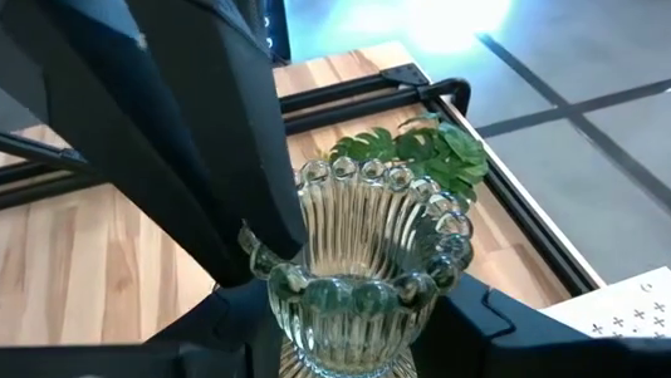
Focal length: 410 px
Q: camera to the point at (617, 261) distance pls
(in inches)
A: Somewhere near 55.3 in.
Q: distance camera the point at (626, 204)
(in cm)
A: Looks like 155.5 cm.
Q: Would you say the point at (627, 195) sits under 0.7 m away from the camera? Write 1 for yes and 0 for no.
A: 0
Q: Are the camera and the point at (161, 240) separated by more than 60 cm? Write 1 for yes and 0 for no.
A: 0
